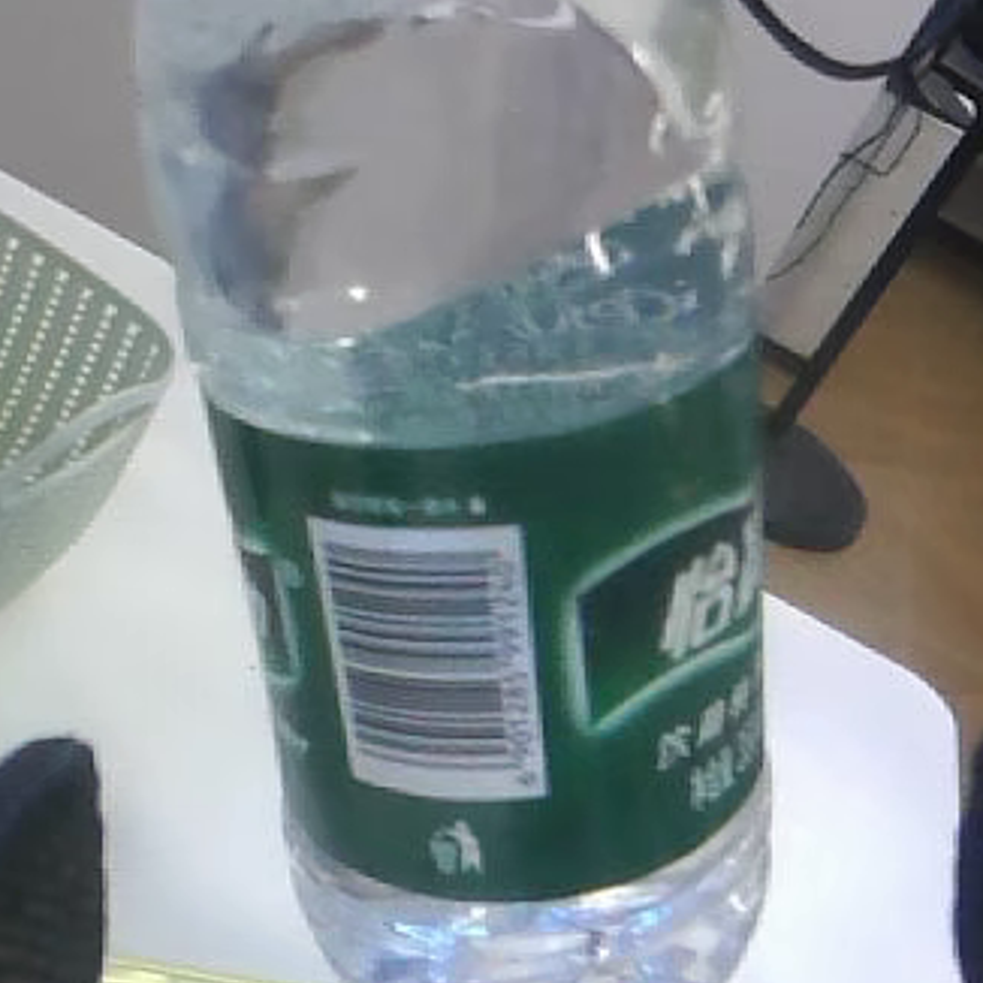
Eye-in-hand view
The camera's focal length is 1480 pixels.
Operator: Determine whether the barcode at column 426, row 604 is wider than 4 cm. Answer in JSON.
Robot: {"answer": false}
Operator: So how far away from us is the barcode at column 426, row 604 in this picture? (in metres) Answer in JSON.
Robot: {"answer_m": 0.161}
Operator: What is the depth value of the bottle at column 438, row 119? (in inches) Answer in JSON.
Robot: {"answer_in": 5.9}
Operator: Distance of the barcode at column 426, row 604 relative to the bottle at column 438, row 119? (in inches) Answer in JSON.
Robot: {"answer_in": 2.0}
